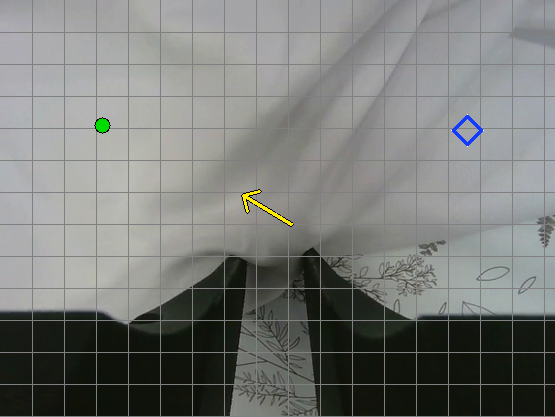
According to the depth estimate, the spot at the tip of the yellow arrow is 139 mm from the camera.
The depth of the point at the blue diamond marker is 129 mm.
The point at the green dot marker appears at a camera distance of 159 mm.
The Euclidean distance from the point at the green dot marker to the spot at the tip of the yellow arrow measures 79 mm.
